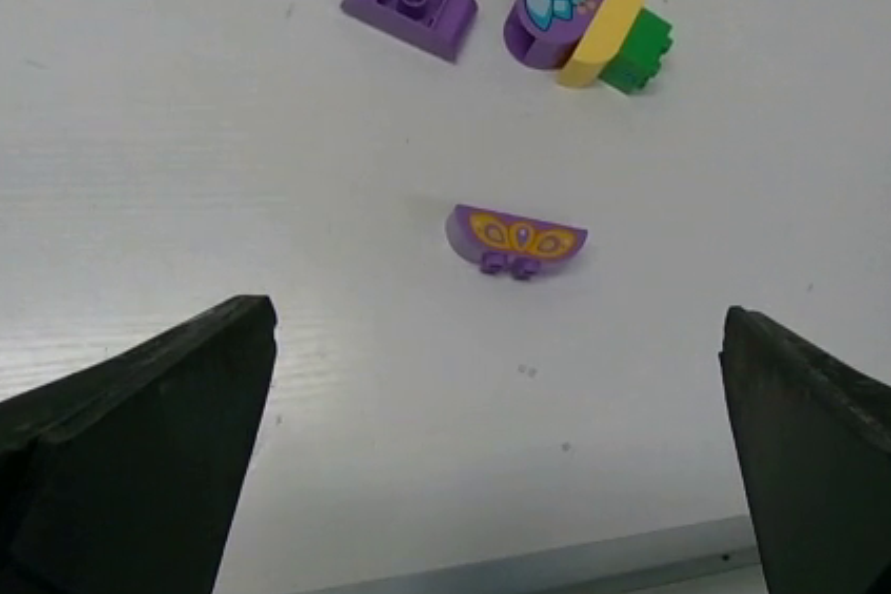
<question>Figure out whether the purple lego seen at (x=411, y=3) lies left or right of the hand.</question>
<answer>Left, as far as I can tell.</answer>
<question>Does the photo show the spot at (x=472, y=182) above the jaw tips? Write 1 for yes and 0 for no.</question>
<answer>1.</answer>
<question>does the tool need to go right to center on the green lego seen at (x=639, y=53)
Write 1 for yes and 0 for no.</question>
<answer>1</answer>
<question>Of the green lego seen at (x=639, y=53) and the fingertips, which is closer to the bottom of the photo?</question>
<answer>The fingertips are nearer the bottom of the photo than the green lego seen at (x=639, y=53).</answer>
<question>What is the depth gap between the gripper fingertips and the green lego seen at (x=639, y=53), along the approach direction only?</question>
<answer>It's 25.4 centimeters.</answer>
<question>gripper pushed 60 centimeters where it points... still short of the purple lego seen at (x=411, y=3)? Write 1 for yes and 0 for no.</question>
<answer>0</answer>
